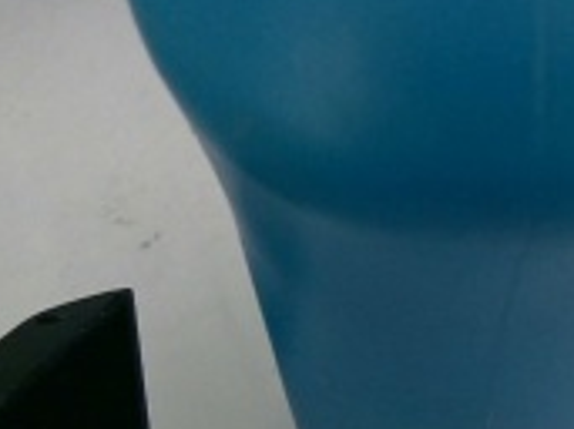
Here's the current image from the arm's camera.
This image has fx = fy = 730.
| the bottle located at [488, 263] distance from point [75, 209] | 23.0 centimetres. |
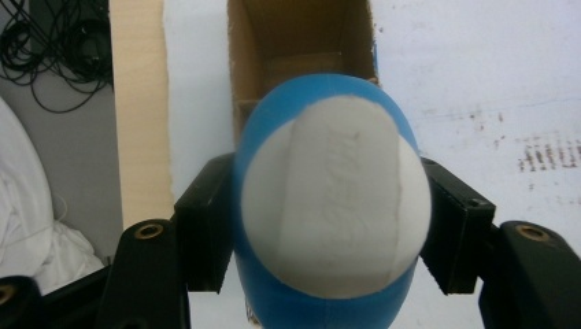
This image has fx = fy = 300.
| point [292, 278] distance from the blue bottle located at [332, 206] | 1.9 centimetres. |
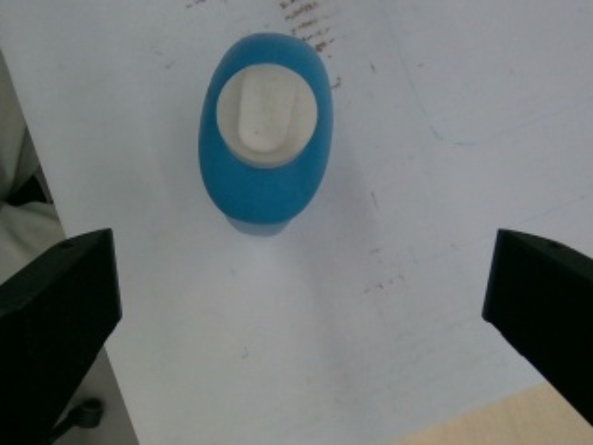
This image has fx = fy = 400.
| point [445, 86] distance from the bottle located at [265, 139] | 26.5 centimetres. |
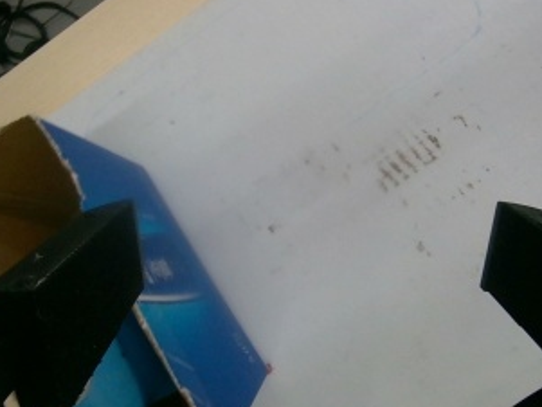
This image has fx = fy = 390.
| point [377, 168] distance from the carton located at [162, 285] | 22.8 centimetres. |
